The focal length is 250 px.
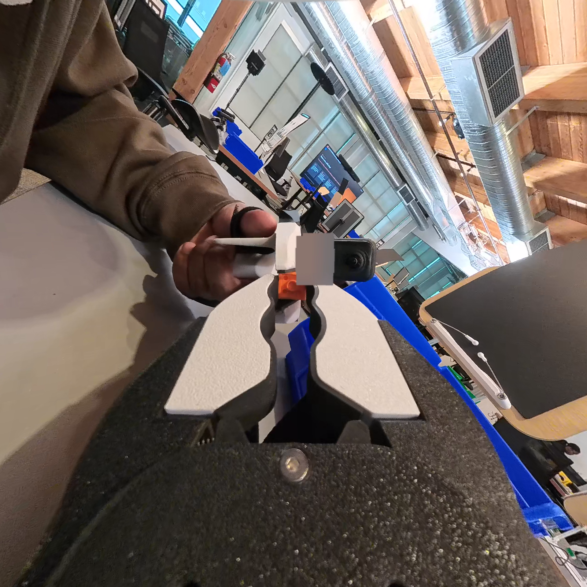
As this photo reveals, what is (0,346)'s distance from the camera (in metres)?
0.132

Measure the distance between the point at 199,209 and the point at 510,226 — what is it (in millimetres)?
4784

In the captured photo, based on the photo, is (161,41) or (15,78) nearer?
(15,78)

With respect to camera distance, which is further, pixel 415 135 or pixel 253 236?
pixel 415 135

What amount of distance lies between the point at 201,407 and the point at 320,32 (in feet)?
20.184

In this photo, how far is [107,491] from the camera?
0.159 ft

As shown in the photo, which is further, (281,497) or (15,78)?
(15,78)

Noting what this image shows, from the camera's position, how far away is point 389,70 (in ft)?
12.935

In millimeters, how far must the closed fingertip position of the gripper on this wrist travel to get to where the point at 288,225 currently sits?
41

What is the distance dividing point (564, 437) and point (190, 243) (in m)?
0.606

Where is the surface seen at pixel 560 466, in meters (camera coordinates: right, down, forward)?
(2.593, 1.684, 2.394)

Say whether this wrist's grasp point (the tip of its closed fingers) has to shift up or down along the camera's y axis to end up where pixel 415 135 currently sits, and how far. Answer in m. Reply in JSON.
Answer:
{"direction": "up", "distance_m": 2.972}

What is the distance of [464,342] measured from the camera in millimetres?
533

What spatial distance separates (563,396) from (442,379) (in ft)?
1.789

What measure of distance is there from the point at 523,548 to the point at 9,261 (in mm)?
265

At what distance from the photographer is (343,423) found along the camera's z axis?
0.070 meters

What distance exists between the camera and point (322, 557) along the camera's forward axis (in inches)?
1.54

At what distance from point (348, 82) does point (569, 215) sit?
4.408 meters

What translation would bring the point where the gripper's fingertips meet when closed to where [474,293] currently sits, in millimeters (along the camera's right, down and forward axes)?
(431, 7, 443)

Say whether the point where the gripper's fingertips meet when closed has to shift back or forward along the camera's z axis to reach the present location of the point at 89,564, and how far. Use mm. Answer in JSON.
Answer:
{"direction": "back", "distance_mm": 107}

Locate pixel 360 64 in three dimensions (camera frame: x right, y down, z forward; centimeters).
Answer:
(110.0, -374.8, 403.9)

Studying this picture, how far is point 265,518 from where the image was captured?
4.3 cm

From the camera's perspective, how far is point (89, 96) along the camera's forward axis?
22.6cm

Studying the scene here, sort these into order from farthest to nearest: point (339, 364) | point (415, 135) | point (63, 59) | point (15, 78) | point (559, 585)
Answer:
point (415, 135), point (63, 59), point (15, 78), point (339, 364), point (559, 585)

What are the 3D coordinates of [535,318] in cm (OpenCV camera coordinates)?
(48.9, 5.1, 49.8)

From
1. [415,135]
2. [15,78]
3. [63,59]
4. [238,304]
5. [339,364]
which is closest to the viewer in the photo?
[339,364]

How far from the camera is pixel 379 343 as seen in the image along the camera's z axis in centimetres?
8.5
